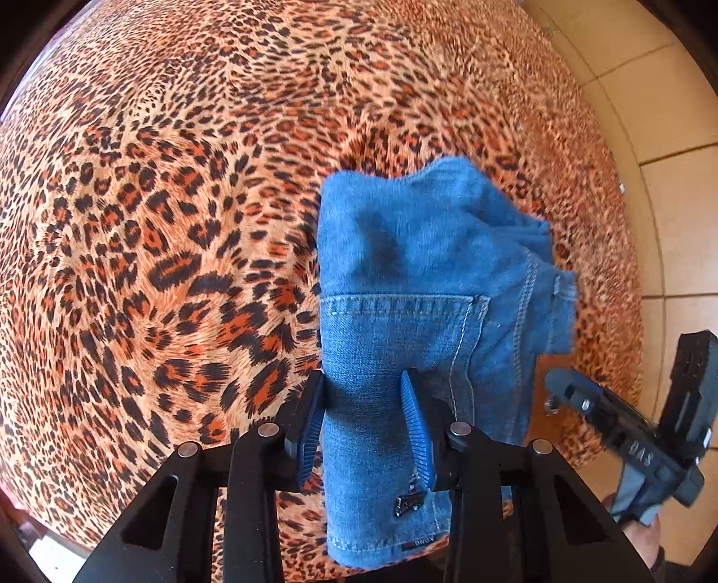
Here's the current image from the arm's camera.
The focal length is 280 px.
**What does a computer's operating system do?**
It manages the computer's hardware and lets other programs run on it.

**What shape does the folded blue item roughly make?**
It makes a rough, uneven rectangle.

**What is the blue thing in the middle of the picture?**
A folded denim garment

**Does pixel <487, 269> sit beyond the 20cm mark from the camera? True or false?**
false

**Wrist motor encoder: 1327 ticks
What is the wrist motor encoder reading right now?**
The wrist motor encoder reads 1327 ticks.

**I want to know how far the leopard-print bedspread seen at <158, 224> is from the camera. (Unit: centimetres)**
15.4cm

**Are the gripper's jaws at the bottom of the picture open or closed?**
They are open

